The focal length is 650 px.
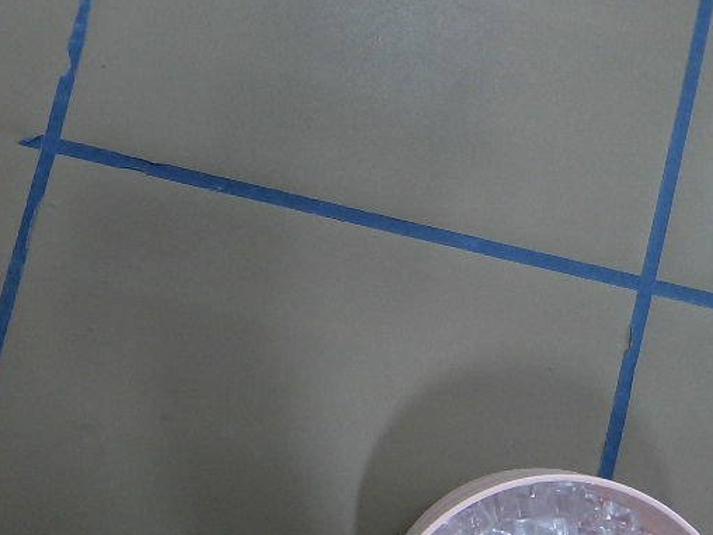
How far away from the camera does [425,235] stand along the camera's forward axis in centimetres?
42.9

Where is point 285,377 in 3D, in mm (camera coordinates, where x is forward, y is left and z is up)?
(424, 46, -71)

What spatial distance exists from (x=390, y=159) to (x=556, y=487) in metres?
0.223

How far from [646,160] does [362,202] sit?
0.631 ft

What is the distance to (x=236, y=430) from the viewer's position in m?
0.422

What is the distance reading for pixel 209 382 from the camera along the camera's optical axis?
1.383ft

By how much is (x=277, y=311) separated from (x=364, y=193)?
9.6cm

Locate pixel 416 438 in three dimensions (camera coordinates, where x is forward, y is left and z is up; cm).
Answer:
(42.7, -3.9, -11.1)

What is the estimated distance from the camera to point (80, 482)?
41.7 centimetres

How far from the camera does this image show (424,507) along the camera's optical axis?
42.6cm

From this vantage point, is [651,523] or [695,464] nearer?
[651,523]

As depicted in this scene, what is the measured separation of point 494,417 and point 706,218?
0.640 ft

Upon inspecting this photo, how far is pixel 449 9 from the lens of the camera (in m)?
0.431

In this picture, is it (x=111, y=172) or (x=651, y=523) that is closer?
(x=651, y=523)

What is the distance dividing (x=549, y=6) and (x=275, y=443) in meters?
0.342

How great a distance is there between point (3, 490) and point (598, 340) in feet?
1.302

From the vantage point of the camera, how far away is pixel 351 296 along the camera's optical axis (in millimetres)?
426

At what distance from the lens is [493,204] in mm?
431

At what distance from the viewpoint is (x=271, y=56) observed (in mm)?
425

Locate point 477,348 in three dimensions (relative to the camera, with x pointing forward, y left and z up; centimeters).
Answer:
(43.0, -8.0, -5.3)

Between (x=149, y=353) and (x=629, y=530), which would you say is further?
(x=149, y=353)
